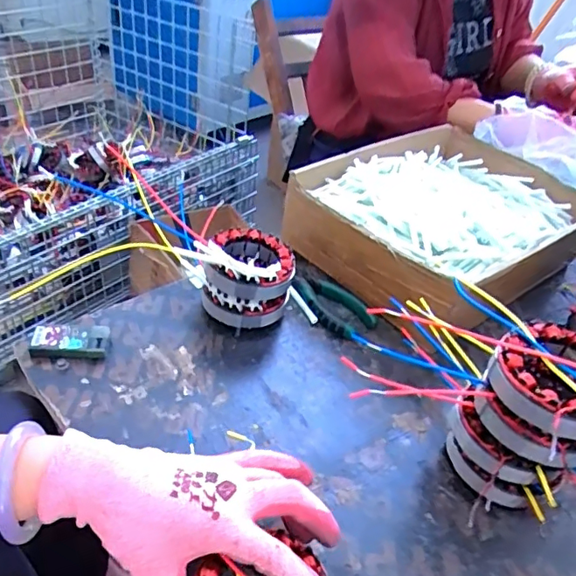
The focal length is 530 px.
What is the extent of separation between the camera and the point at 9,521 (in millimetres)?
289

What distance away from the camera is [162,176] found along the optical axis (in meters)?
1.256

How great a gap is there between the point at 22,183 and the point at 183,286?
1.015m

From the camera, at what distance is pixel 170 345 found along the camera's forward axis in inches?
19.83

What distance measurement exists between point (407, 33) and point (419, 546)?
0.780 m

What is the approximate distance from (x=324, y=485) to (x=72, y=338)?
0.841 ft

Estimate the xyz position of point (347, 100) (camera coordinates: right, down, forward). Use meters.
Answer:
(0.105, -0.336, 1.008)

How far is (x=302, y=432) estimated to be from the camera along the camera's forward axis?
443 mm

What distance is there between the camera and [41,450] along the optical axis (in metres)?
0.291

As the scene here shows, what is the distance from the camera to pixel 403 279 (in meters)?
0.534

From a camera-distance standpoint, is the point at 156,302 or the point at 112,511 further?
the point at 156,302

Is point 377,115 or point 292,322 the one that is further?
point 377,115

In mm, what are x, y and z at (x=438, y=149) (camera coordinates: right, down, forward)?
(195, -178, 732)

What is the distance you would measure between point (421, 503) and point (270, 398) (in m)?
0.150

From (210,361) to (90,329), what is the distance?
0.116 meters

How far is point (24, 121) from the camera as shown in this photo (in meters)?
1.572

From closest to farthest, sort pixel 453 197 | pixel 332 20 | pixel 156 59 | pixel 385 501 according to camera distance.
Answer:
pixel 385 501 → pixel 453 197 → pixel 332 20 → pixel 156 59

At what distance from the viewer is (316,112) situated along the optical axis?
106.5cm

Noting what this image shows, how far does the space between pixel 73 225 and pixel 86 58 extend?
0.791 meters

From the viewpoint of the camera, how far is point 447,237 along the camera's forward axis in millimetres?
556

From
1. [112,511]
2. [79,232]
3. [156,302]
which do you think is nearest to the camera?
[112,511]

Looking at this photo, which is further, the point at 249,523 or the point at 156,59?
the point at 156,59

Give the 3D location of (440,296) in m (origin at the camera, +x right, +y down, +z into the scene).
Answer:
(0.141, 0.009, 0.509)
